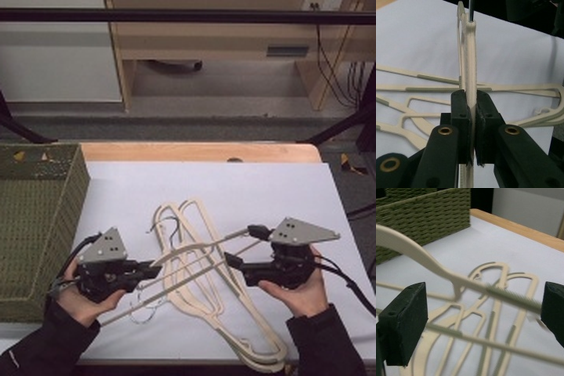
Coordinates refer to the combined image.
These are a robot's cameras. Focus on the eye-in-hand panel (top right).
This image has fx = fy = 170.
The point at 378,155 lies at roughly 20.9 centimeters from the camera.
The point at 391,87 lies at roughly 28.1 centimeters from the camera.
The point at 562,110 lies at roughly 30.0 centimeters from the camera.
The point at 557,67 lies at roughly 38.8 centimeters from the camera.
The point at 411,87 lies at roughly 28.8 centimeters from the camera.
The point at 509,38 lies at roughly 43.8 centimeters from the camera.
